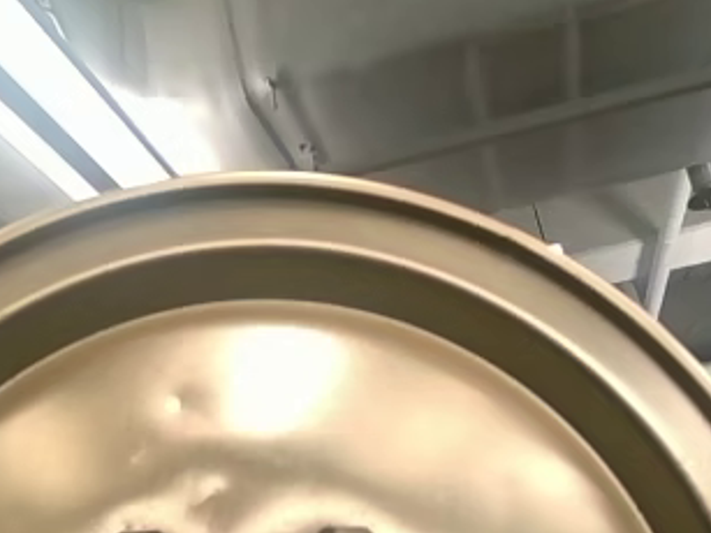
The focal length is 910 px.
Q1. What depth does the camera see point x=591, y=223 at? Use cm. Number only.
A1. 337.3

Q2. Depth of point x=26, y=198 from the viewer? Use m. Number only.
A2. 2.413

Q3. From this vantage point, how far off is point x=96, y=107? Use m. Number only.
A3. 1.840

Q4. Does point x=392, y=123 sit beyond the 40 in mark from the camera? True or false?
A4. true

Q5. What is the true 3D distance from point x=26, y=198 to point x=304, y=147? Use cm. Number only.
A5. 76.1

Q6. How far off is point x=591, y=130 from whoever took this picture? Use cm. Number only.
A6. 235.8

